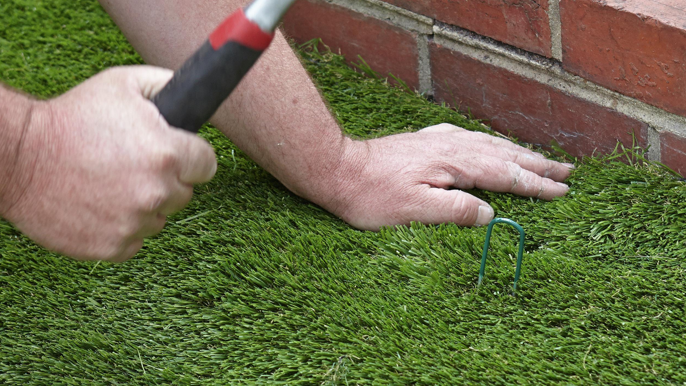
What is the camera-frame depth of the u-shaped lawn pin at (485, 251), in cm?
183.2
